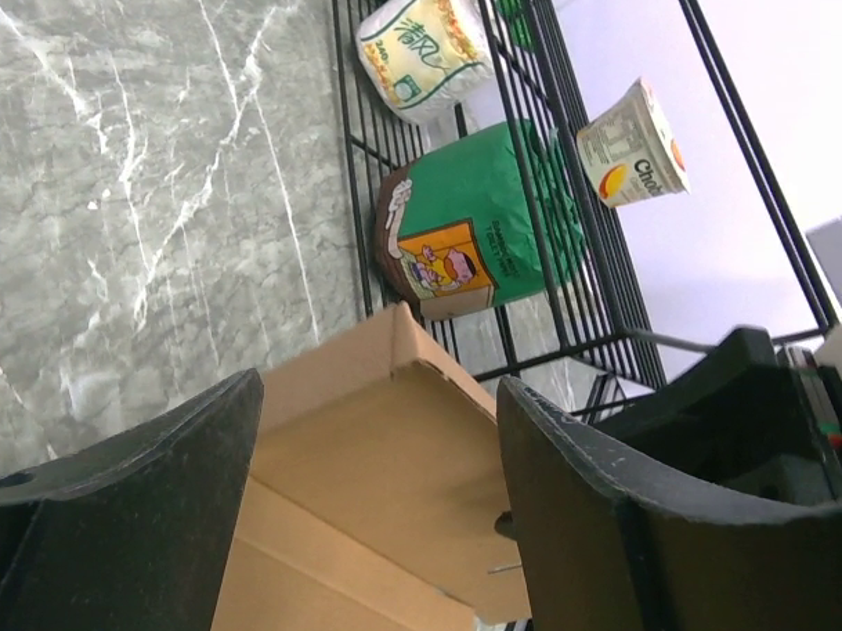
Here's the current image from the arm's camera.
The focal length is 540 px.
Q1. How far is the paper roll from the closed-fingertip point along each camera axis (x right, y forward, z up)? Report x, y, z in cm, measured from the fingertips.
A1. 2.4, 27.6, 23.3

Q2. Compute the position of the cup relative to the camera in cm. Axis convention: x right, y forward, z up.
A2. 16.3, 37.4, 12.5

